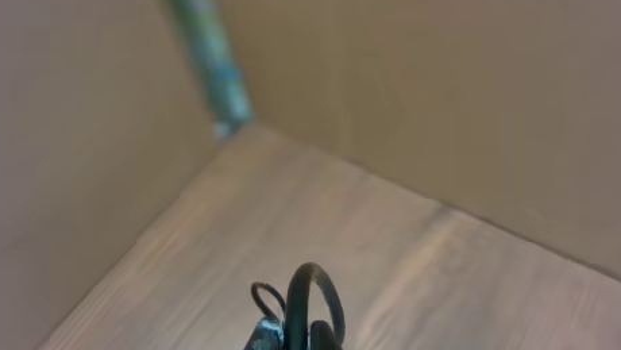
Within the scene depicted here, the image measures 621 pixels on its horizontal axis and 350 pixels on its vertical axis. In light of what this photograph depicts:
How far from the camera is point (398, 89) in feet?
1.763

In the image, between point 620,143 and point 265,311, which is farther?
point 265,311

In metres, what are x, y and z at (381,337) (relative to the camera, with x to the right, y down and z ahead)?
(0.090, 0.207, 0.558)

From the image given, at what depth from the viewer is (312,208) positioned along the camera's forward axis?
68.3 cm

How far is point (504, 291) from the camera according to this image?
0.567 meters

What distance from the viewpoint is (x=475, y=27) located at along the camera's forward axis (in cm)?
41.4

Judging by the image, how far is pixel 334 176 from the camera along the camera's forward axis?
28.07 inches

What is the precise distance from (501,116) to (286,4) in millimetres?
284

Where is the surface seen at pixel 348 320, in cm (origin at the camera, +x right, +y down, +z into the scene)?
(5.0, 19.2, 57.7)

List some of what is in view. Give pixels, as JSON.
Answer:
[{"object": "cable", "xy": [297, 303]}]

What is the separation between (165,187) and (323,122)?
27.3cm

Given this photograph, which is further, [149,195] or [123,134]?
[149,195]

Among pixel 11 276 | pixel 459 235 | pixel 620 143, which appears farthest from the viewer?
pixel 459 235

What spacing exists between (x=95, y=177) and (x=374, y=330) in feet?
1.373

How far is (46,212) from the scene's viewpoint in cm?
53.5

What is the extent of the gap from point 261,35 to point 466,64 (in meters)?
0.295

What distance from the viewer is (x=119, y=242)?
0.661 m

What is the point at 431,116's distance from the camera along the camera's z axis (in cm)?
53.9
